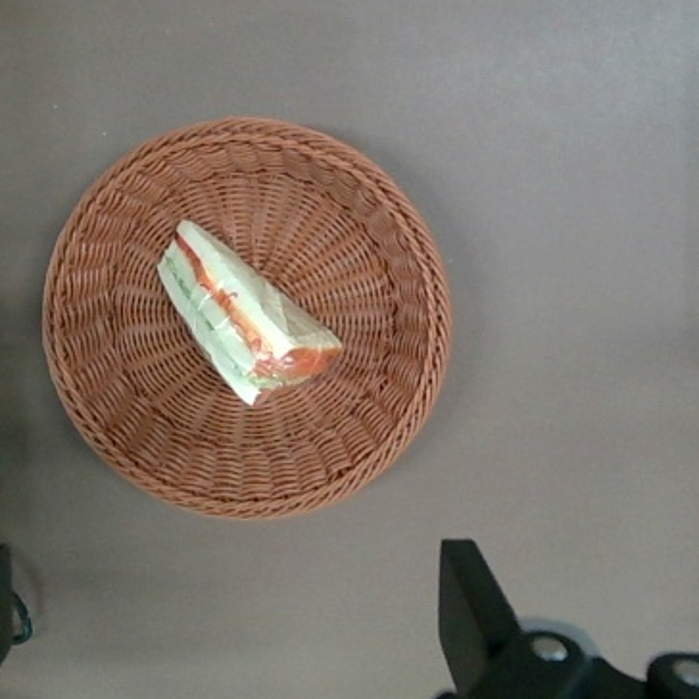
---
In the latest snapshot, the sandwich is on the left.
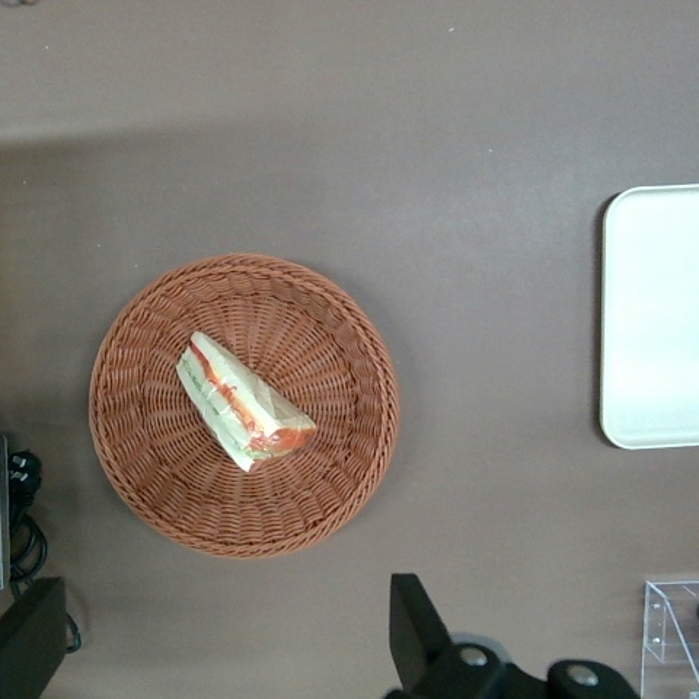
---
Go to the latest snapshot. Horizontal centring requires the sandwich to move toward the right.
